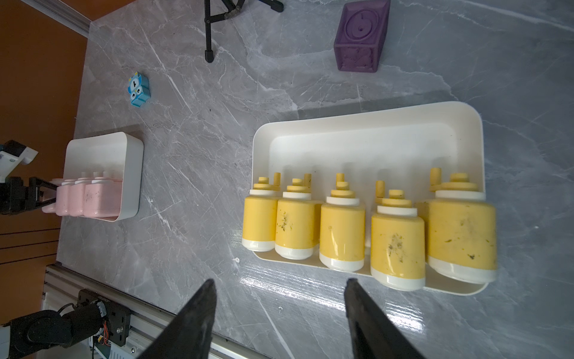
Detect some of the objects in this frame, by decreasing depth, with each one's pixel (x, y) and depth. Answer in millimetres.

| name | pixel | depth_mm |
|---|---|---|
| white tray | [120, 154] | 511 |
| white tray | [400, 147] | 265 |
| purple cube | [361, 32] | 249 |
| yellow bottle | [260, 206] | 246 |
| yellow bottle | [298, 216] | 225 |
| yellow bottle | [342, 236] | 203 |
| yellow bottle | [398, 257] | 181 |
| yellow bottle | [461, 239] | 165 |

